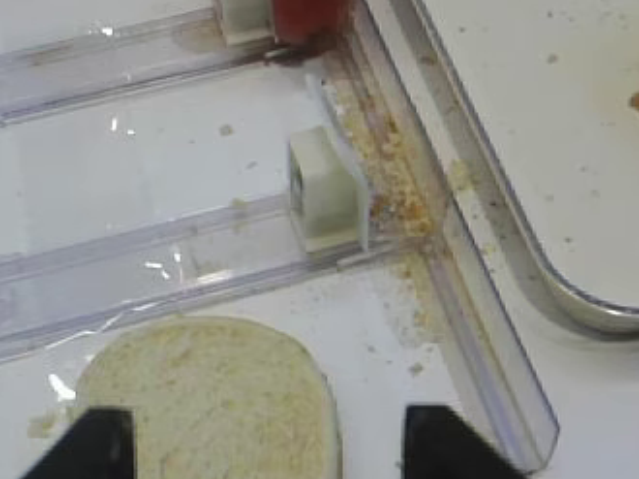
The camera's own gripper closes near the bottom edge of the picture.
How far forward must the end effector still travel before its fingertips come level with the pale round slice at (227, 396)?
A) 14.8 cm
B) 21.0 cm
A
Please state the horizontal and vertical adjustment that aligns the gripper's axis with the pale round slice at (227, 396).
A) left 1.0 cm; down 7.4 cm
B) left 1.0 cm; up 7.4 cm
A
